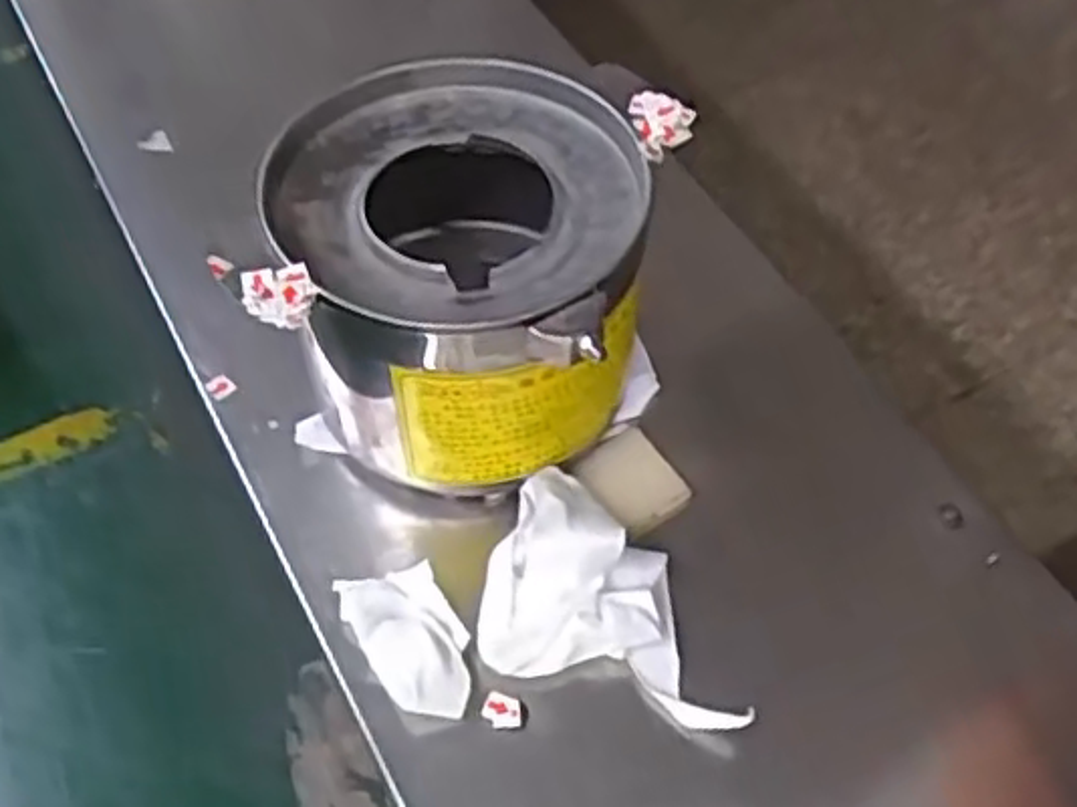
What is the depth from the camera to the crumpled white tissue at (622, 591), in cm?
42.9
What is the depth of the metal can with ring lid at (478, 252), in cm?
45.6
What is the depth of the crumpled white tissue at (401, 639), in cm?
42.1
